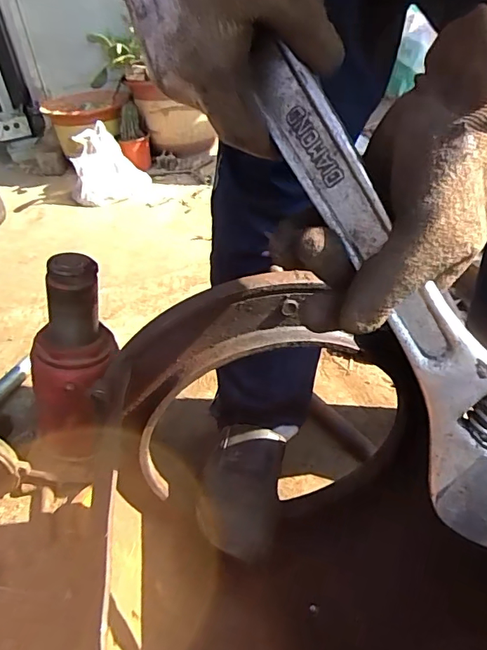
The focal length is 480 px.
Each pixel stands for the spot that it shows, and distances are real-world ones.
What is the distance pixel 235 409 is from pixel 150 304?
0.533 meters

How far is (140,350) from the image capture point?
431 millimetres

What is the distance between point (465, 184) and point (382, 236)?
0.051 metres

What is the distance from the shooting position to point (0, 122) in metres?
1.977

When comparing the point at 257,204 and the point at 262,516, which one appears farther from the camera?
the point at 262,516

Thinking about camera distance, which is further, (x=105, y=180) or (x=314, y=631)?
(x=105, y=180)

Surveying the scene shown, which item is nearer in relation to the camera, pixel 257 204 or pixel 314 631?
pixel 257 204

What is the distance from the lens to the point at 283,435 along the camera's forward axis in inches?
24.70

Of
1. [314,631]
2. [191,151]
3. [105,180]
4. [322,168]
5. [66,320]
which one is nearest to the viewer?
[322,168]

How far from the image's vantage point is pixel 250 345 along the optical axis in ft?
1.410

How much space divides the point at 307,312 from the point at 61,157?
5.623ft

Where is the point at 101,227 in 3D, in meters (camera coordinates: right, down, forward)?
(-0.422, -0.291, 1.423)

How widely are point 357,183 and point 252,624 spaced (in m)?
0.539

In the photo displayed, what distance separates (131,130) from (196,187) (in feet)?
1.022

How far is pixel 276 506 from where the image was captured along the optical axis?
590mm

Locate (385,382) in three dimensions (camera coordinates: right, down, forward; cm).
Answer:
(25.9, 10.4, 87.2)

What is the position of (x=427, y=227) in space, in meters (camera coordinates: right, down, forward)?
(0.088, -0.047, 0.230)

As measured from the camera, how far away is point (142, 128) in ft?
5.370

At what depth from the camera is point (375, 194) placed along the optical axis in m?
0.262

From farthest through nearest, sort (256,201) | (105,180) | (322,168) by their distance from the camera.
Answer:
(105,180)
(256,201)
(322,168)

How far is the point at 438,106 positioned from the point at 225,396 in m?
0.440

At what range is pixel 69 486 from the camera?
0.755m

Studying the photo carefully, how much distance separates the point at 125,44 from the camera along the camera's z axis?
156.2 centimetres
